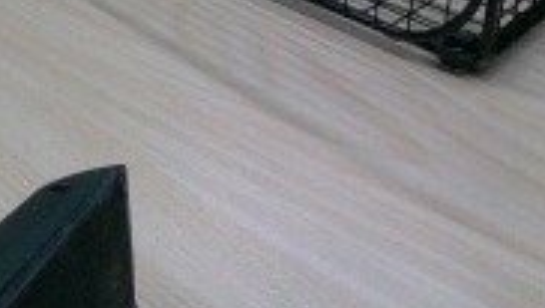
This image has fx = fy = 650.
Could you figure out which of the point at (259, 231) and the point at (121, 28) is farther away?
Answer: The point at (121, 28)
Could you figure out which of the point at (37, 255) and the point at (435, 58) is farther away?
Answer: The point at (435, 58)
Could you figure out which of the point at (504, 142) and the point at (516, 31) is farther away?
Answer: The point at (516, 31)
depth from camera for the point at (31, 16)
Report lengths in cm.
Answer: Approx. 24.7 cm
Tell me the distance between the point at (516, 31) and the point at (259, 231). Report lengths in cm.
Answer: Approx. 12.0 cm
